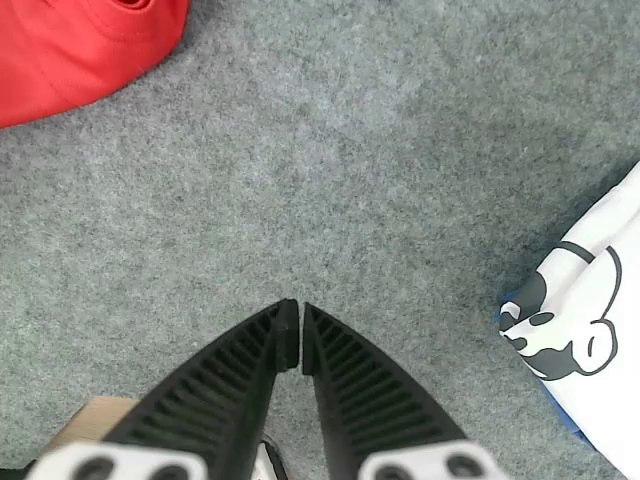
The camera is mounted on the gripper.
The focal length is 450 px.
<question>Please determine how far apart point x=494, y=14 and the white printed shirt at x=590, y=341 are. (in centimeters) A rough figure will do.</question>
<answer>Best guess: 16 cm.</answer>
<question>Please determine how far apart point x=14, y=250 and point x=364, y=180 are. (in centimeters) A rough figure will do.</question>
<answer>Best guess: 19 cm.</answer>
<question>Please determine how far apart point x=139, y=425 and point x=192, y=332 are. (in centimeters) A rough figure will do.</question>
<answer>Best guess: 18 cm.</answer>
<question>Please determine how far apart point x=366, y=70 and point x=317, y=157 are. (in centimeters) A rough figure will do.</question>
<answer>Best guess: 5 cm.</answer>
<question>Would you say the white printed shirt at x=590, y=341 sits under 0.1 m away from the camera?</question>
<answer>No.</answer>
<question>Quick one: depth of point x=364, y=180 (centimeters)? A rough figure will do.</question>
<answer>It's about 24 cm away.</answer>
